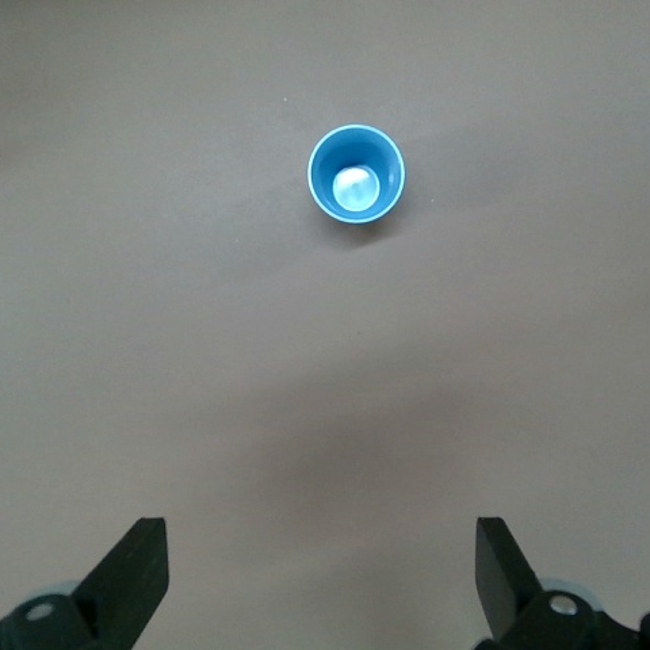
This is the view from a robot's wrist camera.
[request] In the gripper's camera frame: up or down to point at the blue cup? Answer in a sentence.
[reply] In the wrist camera image, pointing straight at the blue cup requires the gripper to move up.
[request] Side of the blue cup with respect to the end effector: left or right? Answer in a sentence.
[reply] The side of the gripper that the blue cup is on is the right.
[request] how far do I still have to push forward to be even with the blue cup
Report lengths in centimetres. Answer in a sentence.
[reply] Counting only the direction the gripper points, the blue cup is ahead of the jaw tips by 37.6 centimetres.
